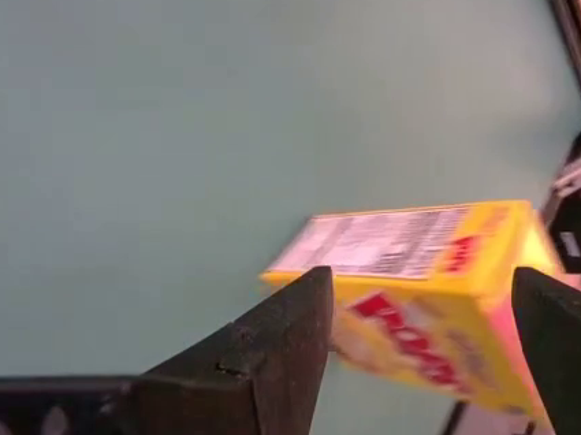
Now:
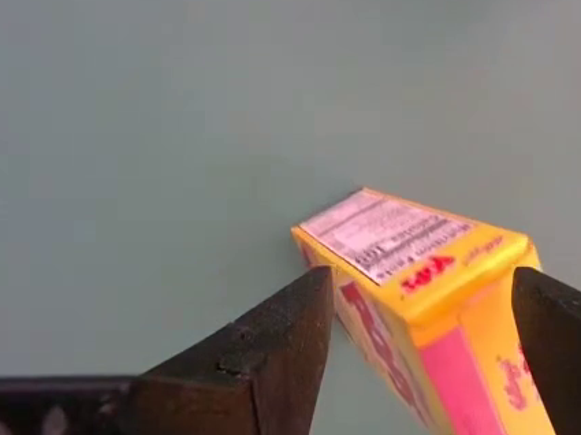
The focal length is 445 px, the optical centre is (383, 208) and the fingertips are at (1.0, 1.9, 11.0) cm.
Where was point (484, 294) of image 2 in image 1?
[518, 253]
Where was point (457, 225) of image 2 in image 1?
[451, 212]
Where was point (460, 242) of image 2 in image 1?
[470, 223]
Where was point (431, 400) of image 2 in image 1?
[493, 364]
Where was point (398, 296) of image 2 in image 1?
[453, 279]
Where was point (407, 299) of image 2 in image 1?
[464, 277]
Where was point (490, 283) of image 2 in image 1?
[520, 242]
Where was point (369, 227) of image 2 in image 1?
[364, 242]
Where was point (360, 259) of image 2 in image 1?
[377, 269]
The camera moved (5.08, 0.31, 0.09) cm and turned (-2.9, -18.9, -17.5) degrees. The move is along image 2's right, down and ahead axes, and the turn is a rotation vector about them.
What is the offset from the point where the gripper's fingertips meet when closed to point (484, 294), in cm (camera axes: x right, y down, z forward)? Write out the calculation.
Match in image 1: (518, 253)
Lens distortion: small
Without the rotation = (518, 253) rotated by (2.9, 18.9, 17.5) degrees = (678, 306)
Disparity in x = 678 − 484 = 194 px
Pixels from centre = 678 − 383 = 295 px
Depth = (focal length × move right − pixels from centre × move ahead) ÷ disparity = (445 × 5.08 − 295 × 0.09) ÷ 194 = (2260.6 − 26.55) ÷ 194 = 2234.05 ÷ 194 = 11.5 cm
Right of the camera = (x − centre x) × depth ÷ focal length = (484 − 383) × 11.5 ÷ 445 = 2.6 cm
Down from the camera = (y − centre y) × depth ÷ focal length = (294 − 208) × 11.5 ÷ 445 = 2.2 cm
From the fingertips = (right, down, depth) − fingertips = (2.6, 2.2, 11.5) − (1.0, 1.9, 11.0) = (1.6, 0.3, 0.5) cm
Between the fingers? yes
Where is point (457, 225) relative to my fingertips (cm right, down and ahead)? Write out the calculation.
Match in image 1: (451, 212)
Lens distortion: small
Without the rotation = (451, 212) rotated by (2.9, 18.9, 17.5) degrees = (611, 236)
Disparity in x = 611 − 457 = 154 px
Pixels from centre = 611 − 383 = 228 px
Depth = (focal length × move right − pixels from centre × move ahead) ÷ disparity = (445 × 5.08 − 228 × 0.09) ÷ 154 = (2260.6 − 20.52) ÷ 154 = 2240.08 ÷ 154 = 14.5 cm
Right of the camera = (x − centre x) × depth ÷ focal length = (457 − 383) × 14.5 ÷ 445 = 2.4 cm
Down from the camera = (y − centre y) × depth ÷ focal length = (225 − 208) × 14.5 ÷ 445 = 0.6 cm
From the fingertips = (right, down, depth) − fingertips = (2.4, 0.6, 14.5) − (1.0, 1.9, 11.0) = (1.4, -1.3, 3.5) cm
Between the fingers? no
